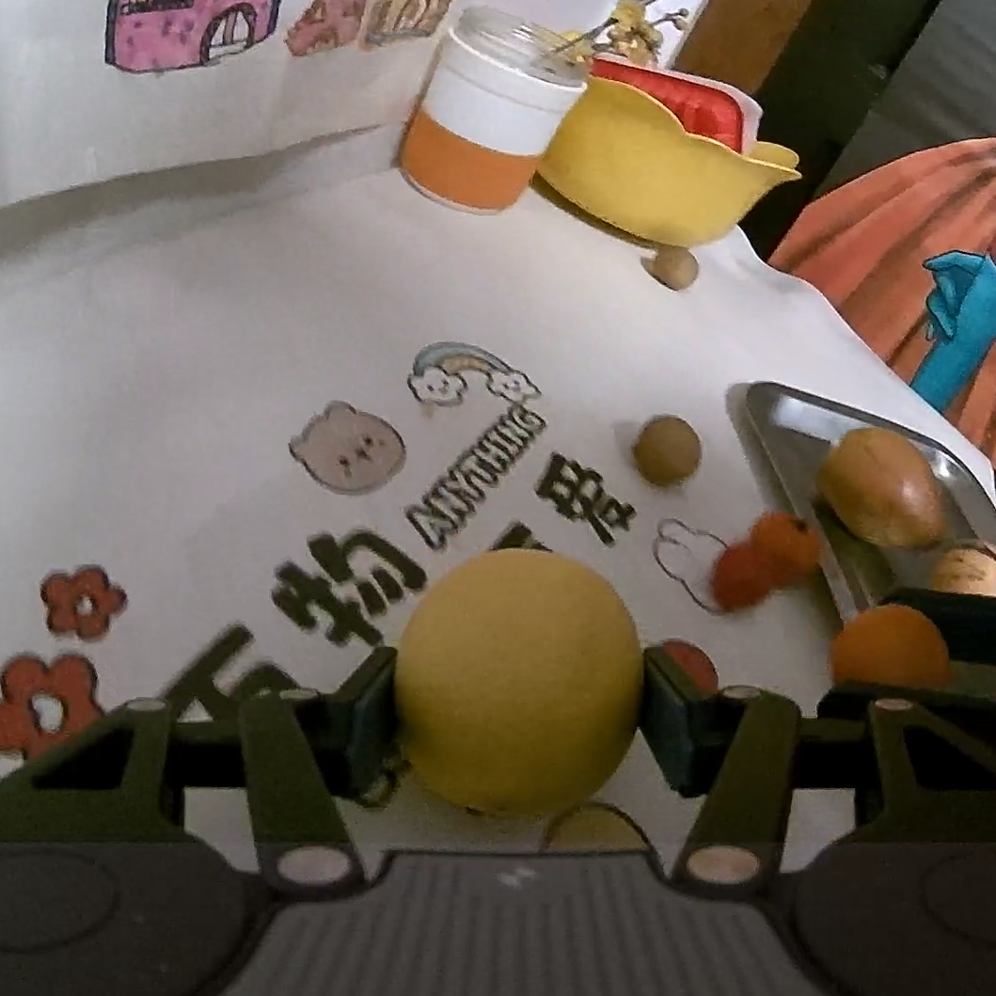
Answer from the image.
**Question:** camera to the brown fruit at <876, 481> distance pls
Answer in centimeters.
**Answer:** Its depth is about 28.7 centimeters.

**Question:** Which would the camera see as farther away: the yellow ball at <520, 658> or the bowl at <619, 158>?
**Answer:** The bowl, by depth.

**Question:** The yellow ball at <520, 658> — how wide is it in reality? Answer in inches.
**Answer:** About 1.8 inches, judging by the image.

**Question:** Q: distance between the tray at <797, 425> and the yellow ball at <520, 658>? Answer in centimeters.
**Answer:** The distance is about 29.2 centimeters.

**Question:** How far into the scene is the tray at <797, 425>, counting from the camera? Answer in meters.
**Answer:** Maybe 0.361 meters.

